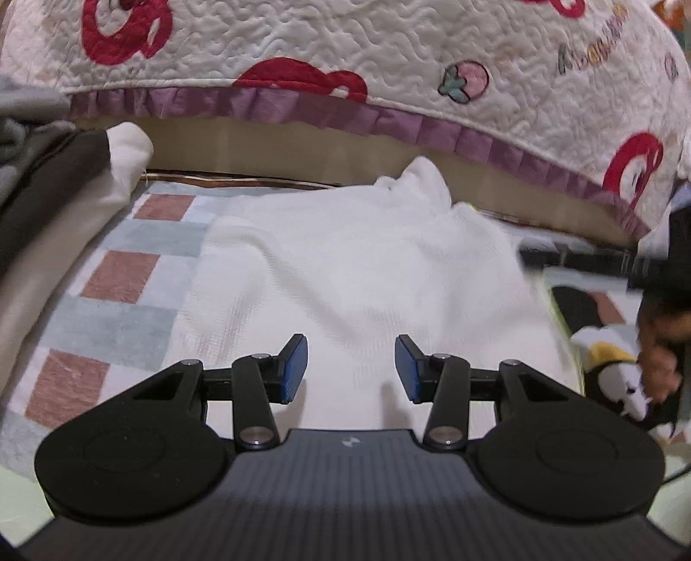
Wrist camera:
Compute the norm of the vector from the checked blanket at [121, 276] to the spot at [175, 23]. In centimetres, please.
32.6
Compute the norm of the vector from the quilted cover at [389, 65] to the white knit garment at [346, 268]. In centimetres, please.
29.2
Compute the norm of the vector from the spot at [319, 24] to the spot at [213, 208]. In centimetres, please.
27.1
Compute the norm of the vector from the spot at [326, 165] to the spot at [300, 50]. In centimetres, please.
17.6
